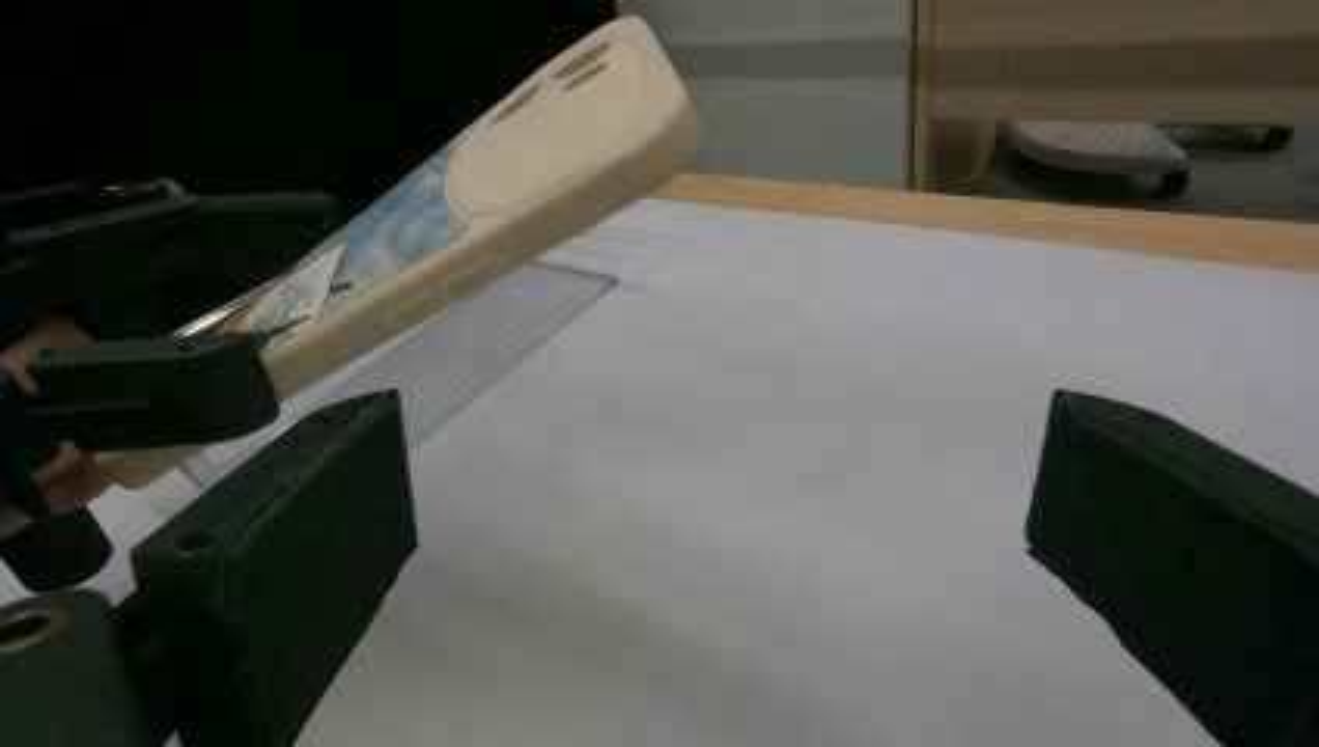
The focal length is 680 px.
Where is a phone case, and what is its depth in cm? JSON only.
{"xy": [589, 135], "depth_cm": 14.3}
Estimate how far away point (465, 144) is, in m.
0.18
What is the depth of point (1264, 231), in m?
0.39
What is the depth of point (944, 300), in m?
0.36
